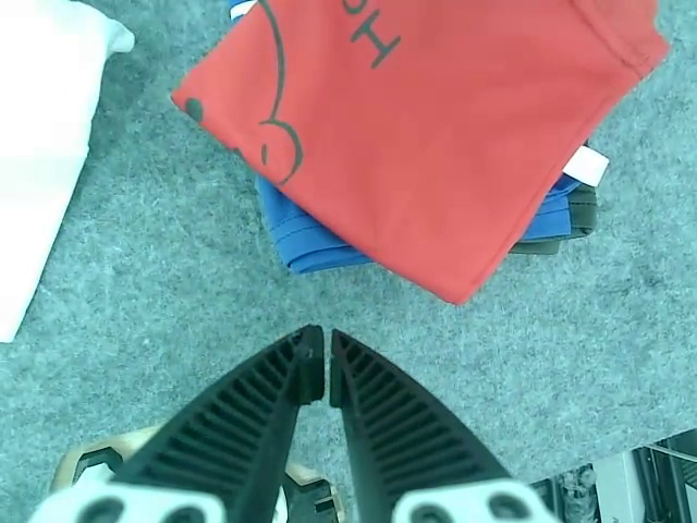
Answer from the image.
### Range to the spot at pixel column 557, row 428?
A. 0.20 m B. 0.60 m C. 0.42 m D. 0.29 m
D.

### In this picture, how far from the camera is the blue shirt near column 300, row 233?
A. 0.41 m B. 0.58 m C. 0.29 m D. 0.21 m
D.

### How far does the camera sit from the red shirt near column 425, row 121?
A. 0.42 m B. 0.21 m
B.

